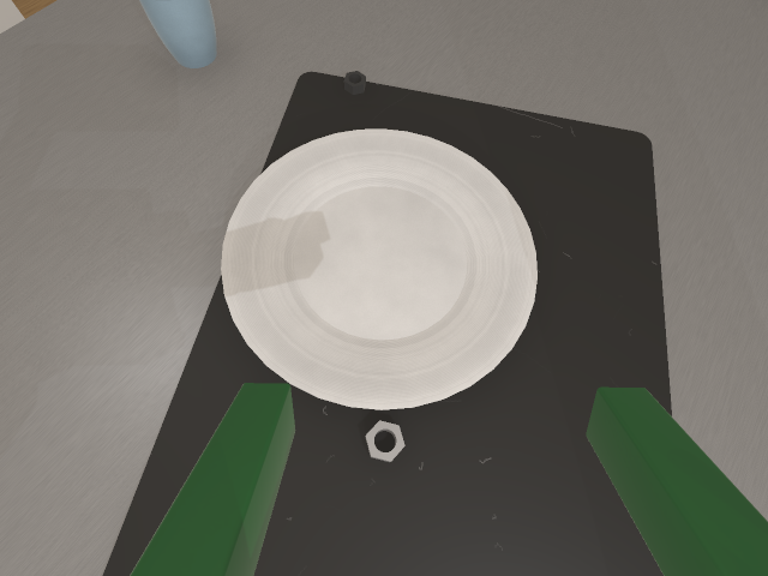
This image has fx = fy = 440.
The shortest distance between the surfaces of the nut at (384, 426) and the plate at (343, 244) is 0.7 centimeters.
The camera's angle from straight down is 24°.
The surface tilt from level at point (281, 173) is 12°.
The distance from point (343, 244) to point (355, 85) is 14.2 centimeters.
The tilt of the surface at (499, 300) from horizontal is 12°.
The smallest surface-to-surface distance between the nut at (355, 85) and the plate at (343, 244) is 5.1 centimeters.
